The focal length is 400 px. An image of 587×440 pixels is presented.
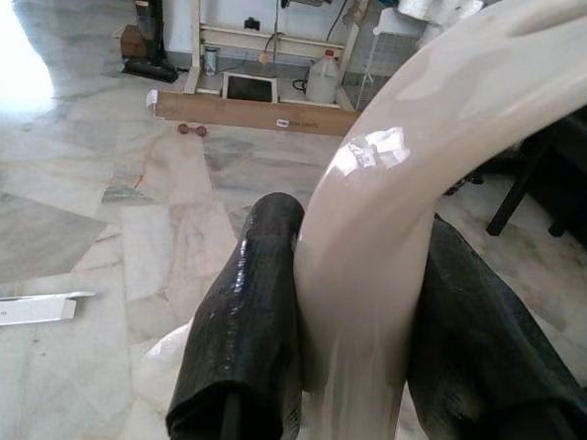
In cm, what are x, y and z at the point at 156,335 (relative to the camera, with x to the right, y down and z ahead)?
(-29.6, 25.0, 86.2)

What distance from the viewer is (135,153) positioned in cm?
136.7

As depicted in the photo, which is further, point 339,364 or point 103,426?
point 103,426

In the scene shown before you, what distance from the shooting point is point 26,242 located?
0.993m

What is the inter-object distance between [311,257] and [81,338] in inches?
36.18

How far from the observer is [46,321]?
842 millimetres

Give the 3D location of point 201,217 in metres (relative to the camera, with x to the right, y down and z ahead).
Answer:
(-0.272, -0.010, 1.173)

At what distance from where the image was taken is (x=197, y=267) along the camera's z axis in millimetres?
1021

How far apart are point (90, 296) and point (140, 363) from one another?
0.215 meters

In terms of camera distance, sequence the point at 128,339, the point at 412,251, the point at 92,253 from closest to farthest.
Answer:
the point at 412,251 < the point at 128,339 < the point at 92,253

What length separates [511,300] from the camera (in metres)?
0.060

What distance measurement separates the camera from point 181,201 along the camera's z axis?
1.213 metres

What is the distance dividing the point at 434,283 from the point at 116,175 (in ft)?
4.407

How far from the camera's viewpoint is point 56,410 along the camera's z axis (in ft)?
2.367

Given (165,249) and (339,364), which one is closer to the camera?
(339,364)

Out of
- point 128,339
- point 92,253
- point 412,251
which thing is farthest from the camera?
point 92,253

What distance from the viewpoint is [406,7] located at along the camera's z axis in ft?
4.885

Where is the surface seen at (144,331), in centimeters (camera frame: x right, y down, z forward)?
(-32.5, 24.3, 86.4)

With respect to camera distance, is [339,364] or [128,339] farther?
[128,339]

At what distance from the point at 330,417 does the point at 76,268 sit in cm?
103.3

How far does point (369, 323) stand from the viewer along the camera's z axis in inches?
2.47

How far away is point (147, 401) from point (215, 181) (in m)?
0.736
